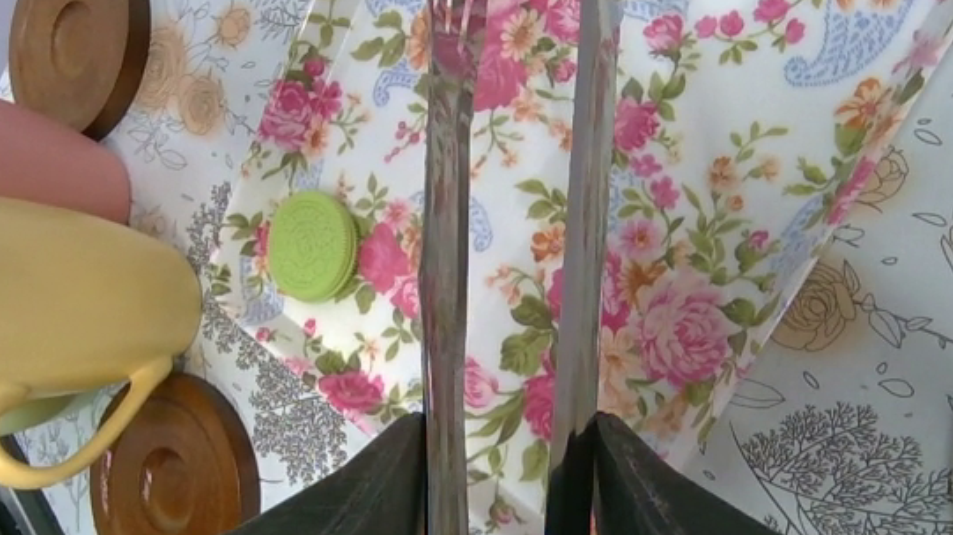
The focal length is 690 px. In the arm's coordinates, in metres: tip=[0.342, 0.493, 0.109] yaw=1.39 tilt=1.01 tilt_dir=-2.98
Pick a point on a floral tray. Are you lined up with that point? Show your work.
Floral tray: pixel (784, 32)
Where the gripper would land if it went straight down: (510, 429)
Gap right in the picture ≈ 0.048 m
Gap up in the picture ≈ 0.111 m
Picture right, in the arm's axes = (cos(yaw), sin(yaw)) = (cos(1.39), sin(1.39)) = (0.180, 0.984)
Picture up, in the arm's axes = (-sin(yaw), cos(yaw)) = (-0.984, 0.180)
Move = gap right × picture right + gap up × picture up = 0.048 × (0.180, 0.984) + 0.111 × (-0.984, 0.180) = (-0.101, 0.067) m
Goal = tip + move = (0.342, 0.493) + (-0.101, 0.067) = (0.241, 0.560) m
Distance to move = √((-0.101)² + 0.067²) = 0.121 m
Lined up (within 0.02 m)? 0.121 ≥ 0.02, so no
